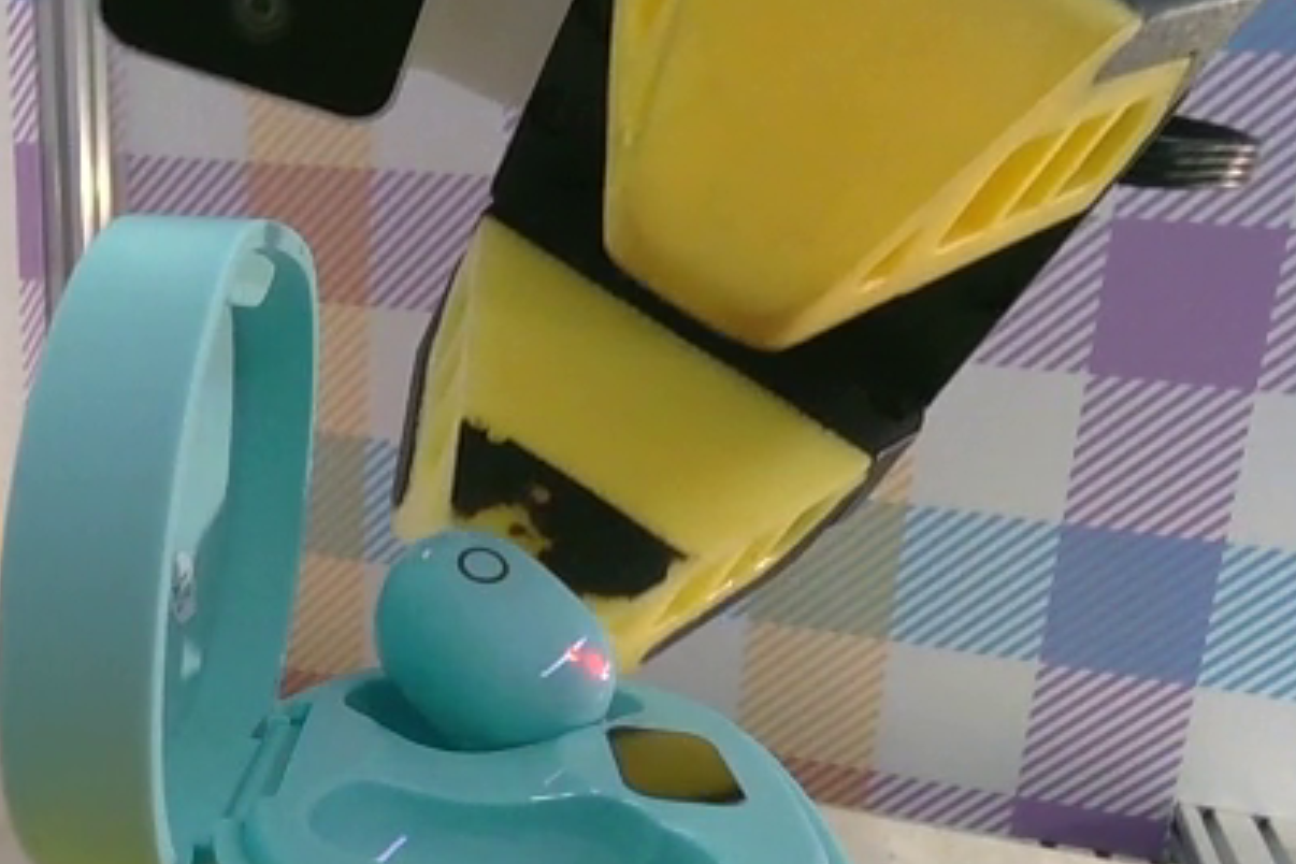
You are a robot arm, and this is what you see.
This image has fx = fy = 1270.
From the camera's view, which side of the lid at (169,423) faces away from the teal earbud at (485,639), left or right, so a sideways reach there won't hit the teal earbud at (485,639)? left
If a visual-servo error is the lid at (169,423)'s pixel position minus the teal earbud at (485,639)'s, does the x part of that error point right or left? left
